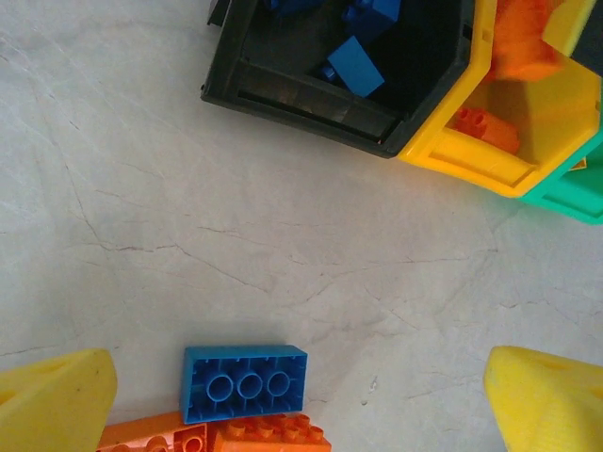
Q: Identify whether the blue brick near (246, 381) is left or right of the gripper in the image.
A: Left.
Q: Along the approach axis only, how far from the fingertips to the blue brick near (246, 381)?
A: 7.2 centimetres.
